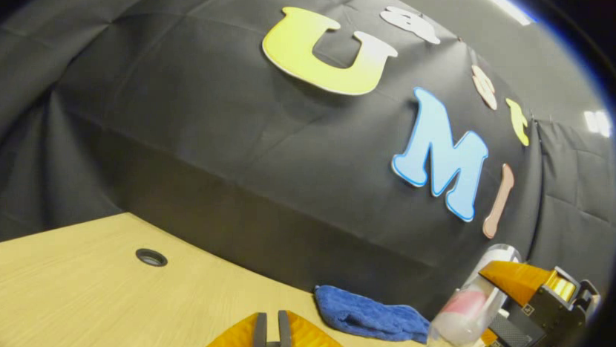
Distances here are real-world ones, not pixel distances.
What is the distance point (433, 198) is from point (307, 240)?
1.255ft

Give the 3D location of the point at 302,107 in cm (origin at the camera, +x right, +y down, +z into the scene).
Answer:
(-0.8, -17.4, 53.1)

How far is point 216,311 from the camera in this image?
0.831 feet

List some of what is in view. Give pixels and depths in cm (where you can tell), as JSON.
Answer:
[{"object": "blue cloth", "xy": [369, 314], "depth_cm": 41.9}, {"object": "tilted bottle", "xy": [462, 318]}]

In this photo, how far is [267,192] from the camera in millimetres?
496

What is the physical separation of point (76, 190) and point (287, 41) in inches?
26.85

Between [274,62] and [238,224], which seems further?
[274,62]

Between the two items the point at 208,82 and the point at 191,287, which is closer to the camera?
the point at 191,287

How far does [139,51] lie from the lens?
42.7cm

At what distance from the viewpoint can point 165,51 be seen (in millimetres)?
446

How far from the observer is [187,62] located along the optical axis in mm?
461

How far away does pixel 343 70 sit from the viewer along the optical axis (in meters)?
0.563

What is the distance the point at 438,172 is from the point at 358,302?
456 mm

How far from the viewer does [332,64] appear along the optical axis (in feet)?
1.853

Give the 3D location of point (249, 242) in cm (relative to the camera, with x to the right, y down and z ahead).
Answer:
(-12.6, 17.0, 48.4)

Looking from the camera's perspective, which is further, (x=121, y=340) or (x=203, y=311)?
(x=203, y=311)

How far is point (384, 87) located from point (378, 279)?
22.88 inches

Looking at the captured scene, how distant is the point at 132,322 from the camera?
0.460 feet
